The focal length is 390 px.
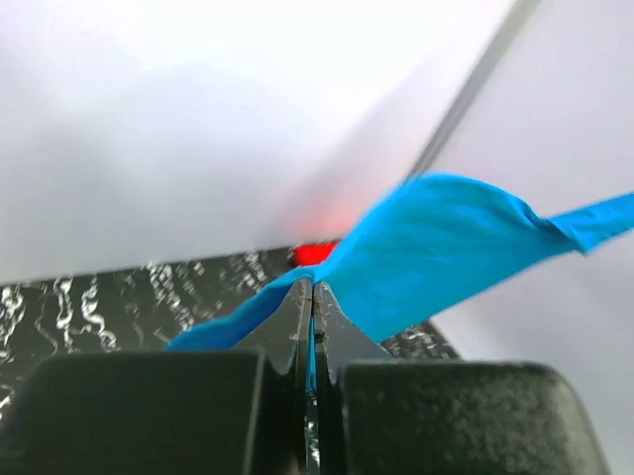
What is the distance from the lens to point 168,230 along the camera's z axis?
742mm

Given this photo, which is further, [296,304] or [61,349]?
[61,349]

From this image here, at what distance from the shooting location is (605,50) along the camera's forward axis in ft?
2.313

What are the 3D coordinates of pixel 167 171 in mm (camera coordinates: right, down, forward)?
(-253, -117, 647)

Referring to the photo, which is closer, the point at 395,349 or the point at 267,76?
the point at 267,76

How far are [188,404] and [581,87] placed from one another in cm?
93.4

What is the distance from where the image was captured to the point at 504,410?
3.1 cm

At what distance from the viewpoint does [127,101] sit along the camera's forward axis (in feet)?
1.738

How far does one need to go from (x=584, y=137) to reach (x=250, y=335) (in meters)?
0.880

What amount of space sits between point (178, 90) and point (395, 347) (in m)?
0.675

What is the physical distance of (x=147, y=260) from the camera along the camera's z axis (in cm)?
77.1

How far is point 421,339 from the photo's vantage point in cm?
92.5

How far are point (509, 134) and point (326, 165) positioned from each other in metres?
0.418

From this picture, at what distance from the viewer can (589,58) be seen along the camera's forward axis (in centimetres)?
72.5

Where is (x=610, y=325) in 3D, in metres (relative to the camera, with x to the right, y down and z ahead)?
(0.573, 0.165, 0.749)

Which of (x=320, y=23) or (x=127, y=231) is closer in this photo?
(x=320, y=23)

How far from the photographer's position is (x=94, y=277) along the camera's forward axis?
2.322 ft

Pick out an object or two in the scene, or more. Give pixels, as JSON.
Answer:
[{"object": "cloth", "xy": [436, 247]}]
